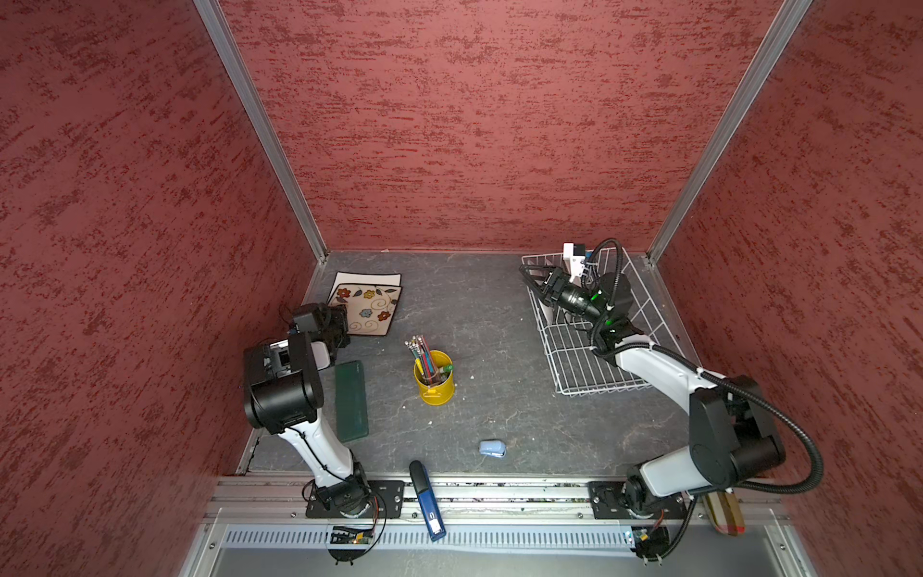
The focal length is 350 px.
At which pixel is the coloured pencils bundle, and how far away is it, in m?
(430, 372), 0.842 m
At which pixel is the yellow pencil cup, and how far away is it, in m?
(439, 394), 0.827 m
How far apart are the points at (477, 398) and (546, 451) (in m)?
0.207
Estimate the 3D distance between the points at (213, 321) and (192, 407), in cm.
17.5
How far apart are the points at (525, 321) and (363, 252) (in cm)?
63.2
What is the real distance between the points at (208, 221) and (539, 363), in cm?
86.0
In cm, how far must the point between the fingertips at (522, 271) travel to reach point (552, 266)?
8.8
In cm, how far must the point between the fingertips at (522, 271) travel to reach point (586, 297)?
15.0
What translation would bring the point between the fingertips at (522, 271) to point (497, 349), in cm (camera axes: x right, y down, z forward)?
-4.0, 21.5, 21.8
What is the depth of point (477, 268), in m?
1.224
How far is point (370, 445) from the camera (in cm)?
83.0
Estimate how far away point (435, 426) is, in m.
0.857
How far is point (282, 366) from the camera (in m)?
0.563
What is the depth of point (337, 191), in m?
1.087
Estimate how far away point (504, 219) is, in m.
1.167
